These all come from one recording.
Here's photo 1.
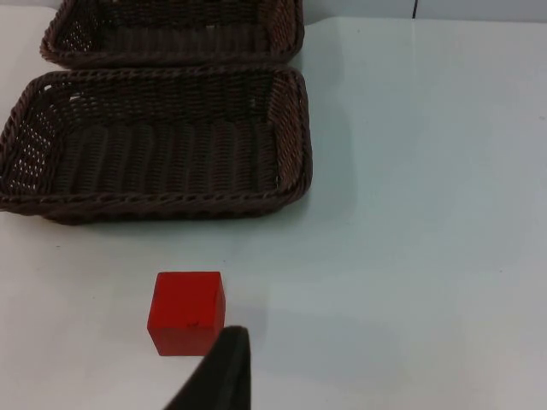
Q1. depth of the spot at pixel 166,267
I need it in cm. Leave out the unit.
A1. 46.6

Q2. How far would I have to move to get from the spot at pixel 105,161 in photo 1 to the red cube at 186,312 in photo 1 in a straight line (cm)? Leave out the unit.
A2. 22.6

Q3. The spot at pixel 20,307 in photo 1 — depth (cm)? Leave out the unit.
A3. 44.7

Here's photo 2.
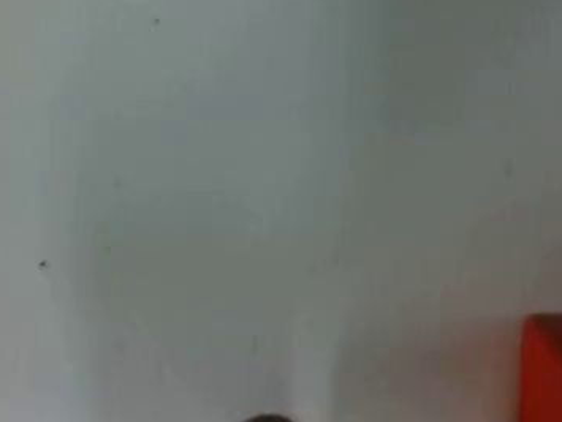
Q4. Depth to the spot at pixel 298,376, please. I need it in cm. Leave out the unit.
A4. 13.3

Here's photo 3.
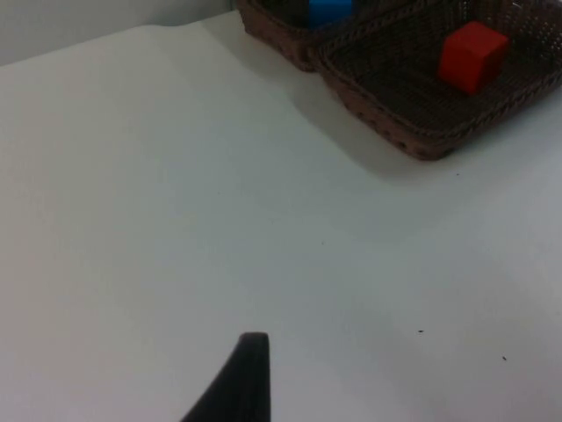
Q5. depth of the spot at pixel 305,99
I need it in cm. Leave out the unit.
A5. 61.8

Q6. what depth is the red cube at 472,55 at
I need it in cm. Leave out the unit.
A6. 56.1

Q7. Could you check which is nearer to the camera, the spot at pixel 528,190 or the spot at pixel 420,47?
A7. spot at pixel 528,190

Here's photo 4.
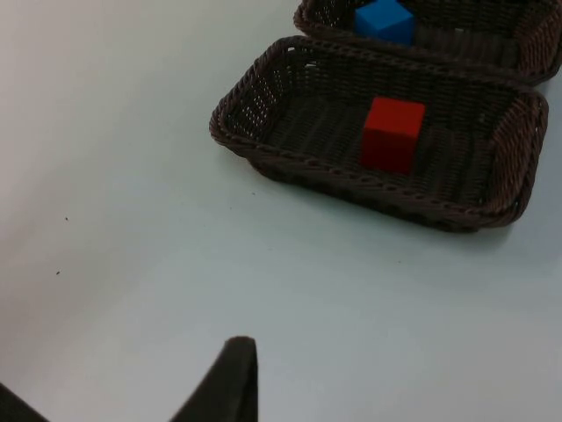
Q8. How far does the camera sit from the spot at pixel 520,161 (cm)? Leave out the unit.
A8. 46.4

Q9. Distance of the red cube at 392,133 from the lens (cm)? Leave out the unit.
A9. 48.8

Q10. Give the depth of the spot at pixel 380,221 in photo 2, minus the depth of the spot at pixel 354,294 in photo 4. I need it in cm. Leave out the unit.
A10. -32.0

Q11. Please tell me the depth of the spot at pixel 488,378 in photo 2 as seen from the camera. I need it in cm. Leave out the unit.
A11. 13.2

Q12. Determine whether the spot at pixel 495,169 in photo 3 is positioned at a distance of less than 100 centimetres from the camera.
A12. Yes

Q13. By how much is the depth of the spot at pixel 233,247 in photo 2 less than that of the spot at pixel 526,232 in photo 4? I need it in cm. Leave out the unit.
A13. 35.6

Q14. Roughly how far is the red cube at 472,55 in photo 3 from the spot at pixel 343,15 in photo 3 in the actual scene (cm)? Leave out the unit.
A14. 15.6

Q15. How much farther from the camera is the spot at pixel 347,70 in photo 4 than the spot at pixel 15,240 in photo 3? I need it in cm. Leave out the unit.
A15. 8.4

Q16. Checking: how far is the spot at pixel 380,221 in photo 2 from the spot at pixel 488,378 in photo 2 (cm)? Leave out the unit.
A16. 2.6

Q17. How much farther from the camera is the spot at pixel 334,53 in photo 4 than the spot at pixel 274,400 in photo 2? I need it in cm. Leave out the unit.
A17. 44.5

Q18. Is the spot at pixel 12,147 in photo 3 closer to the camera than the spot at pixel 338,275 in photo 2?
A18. No

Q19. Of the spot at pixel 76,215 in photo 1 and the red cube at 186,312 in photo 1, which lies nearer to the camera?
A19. red cube at 186,312 in photo 1

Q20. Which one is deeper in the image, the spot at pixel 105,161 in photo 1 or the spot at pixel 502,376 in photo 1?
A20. spot at pixel 105,161 in photo 1

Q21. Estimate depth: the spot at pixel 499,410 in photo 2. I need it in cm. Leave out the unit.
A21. 13.3

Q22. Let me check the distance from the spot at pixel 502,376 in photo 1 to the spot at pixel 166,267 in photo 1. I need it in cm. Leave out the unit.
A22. 28.6

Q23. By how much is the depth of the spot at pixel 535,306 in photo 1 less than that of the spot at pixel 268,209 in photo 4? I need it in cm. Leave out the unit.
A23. 9.2

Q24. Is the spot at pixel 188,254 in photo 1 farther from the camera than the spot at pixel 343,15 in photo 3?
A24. No

